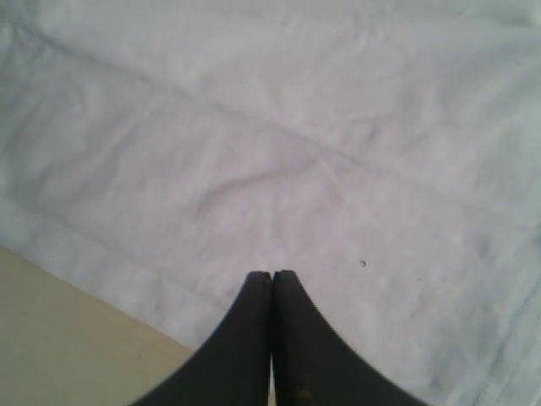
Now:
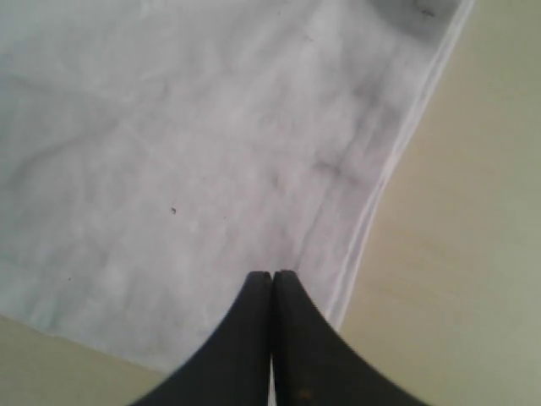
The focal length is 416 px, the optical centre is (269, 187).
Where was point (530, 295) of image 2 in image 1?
out of view
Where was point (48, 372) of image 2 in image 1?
[113, 330]
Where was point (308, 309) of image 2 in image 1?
on the gripper
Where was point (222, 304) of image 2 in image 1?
hidden
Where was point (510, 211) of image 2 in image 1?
out of view
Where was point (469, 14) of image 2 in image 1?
out of view
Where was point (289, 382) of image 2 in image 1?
on the gripper
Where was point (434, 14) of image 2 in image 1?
out of view
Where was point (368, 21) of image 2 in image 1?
out of view
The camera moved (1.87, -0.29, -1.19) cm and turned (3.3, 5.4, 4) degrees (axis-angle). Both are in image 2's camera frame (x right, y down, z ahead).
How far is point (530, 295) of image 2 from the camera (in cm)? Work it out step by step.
In image 1: out of view, so can't triangulate
Depth ≈ 21.0 cm
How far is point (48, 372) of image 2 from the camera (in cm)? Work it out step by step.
In image 1: (113, 330)
Lens distortion: small
Corrected for the turn = (113, 330) rotated by (-3.3, -5.4, -4) degrees = (74, 377)
Shift in x = 74 − 48 = 26 px
Pixels from centre = 74 − 269 = -195 px
Depth = (focal length × move right − pixels from centre × move ahead) ÷ shift = (416 × 1.87 − (-195) × (-1.19)) ÷ 26 = (777.92 − 232.05) ÷ 26 = 545.87 ÷ 26 = 21.0 cm
